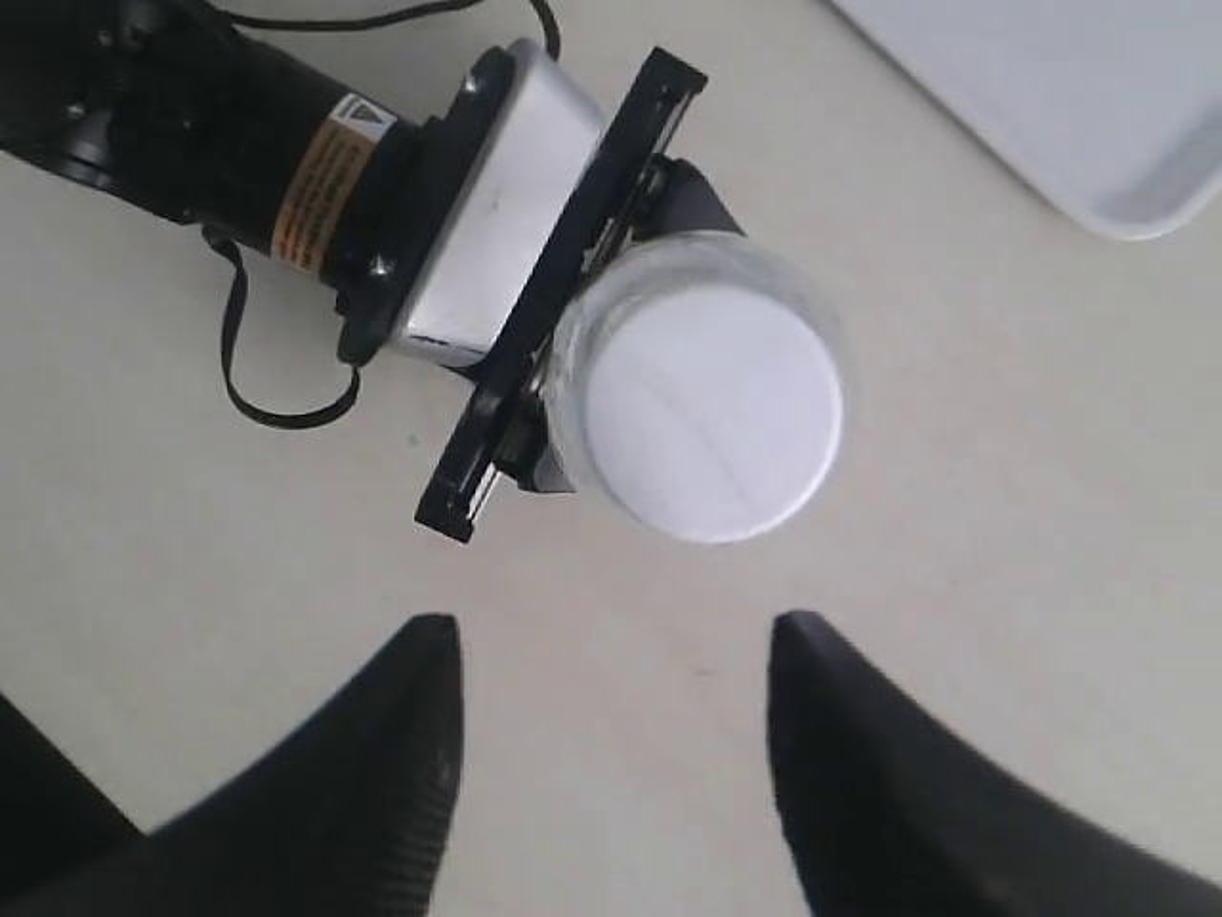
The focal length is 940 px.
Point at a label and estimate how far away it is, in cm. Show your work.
Pixel: (354, 128)
Edges: (287, 263), (368, 101)
Size in pixels = √((368 - 287)² + (263 - 101)²) = 181 px
Actual size ≈ 5.5 cm
Distance from the camera = focal length · actual size / size in pixels = 940 · 5.5 / 181 = 28.6 cm
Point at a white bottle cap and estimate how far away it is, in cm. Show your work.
Pixel: (711, 392)
Edges: (571, 389), (842, 389)
Size in pixels = 842 - 571 = 271 px
Actual size ≈ 4.3 cm
Distance from the camera = focal length · actual size / size in pixels = 940 · 4.3 / 271 = 14.9 cm
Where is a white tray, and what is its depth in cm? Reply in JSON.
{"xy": [1093, 94], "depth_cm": 37.9}
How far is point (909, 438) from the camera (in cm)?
37.7
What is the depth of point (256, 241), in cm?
29.3
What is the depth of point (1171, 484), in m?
0.371
